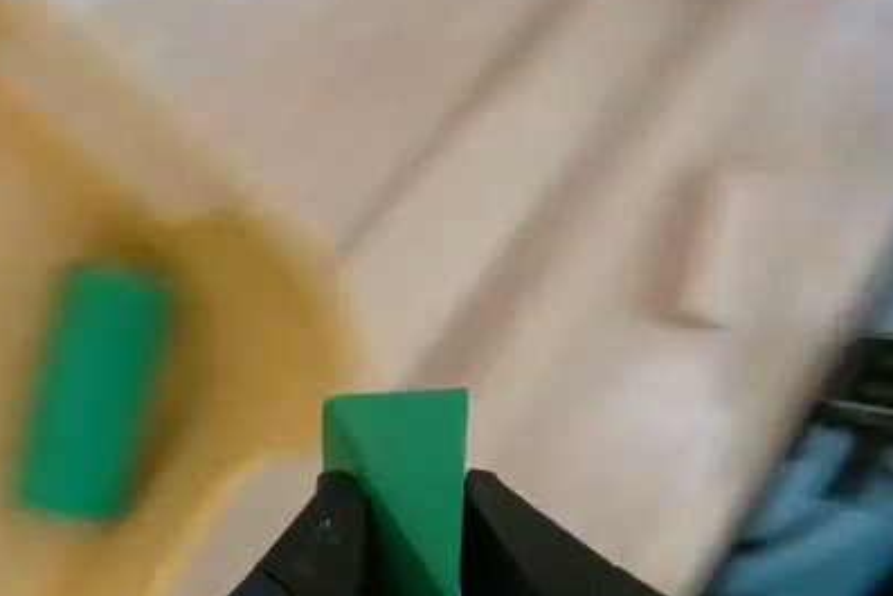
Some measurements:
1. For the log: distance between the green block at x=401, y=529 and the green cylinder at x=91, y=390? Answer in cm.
11.2cm
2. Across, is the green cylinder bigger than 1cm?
yes
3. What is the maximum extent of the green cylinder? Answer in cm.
6.3cm
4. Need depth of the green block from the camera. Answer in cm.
8.9cm
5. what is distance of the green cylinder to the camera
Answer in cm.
17.7cm
